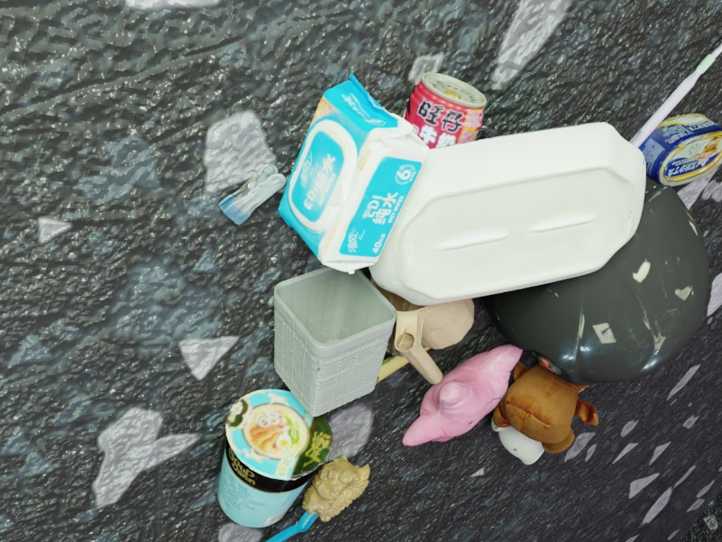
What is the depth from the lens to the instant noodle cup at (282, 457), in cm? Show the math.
Edges: (269, 388), (269, 526)
Real span parallel to the image plane ≈ 14.3 cm
Span in pixels = 526 - 388 = 138 px
Focal length ≈ 830 px
Depth = focal length · real span / span in pixels = 830 · 14.3 / 138 = 86.0 cm
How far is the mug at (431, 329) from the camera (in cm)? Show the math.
Edges: (378, 285), (378, 381)
Real span parallel to the image plane ≈ 9.8 cm
Span in pixels = 381 - 285 = 96 px
Depth = focal length · real span / span in pixels = 830 · 9.8 / 96 = 84.7 cm
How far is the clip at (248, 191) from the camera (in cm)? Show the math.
Edges: (224, 214), (277, 168)
Real span parallel to the image plane ≈ 5.7 cm
Span in pixels = √((277 - 224)² + (214 - 168)²) = 70 px
Depth = focal length · real span / span in pixels = 830 · 5.7 / 70 = 67.6 cm
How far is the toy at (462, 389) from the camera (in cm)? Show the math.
Edges: (407, 446), (518, 347)
Real span parallel to the image plane ≈ 19.1 cm
Span in pixels = √((518 - 407)² + (446 - 347)²) = 149 px
Depth = focal length · real span / span in pixels = 830 · 19.1 / 149 = 106.4 cm
